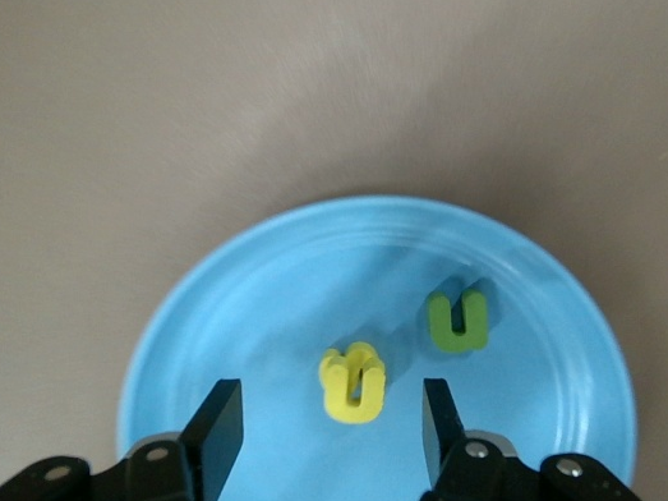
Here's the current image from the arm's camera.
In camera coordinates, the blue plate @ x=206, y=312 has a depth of 19.0 cm.
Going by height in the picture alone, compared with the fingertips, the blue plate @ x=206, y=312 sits higher.
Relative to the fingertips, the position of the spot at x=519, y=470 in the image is lower.
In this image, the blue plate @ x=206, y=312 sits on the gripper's left.
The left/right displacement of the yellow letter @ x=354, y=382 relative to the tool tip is 0.7 cm right.
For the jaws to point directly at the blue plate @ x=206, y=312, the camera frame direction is up.
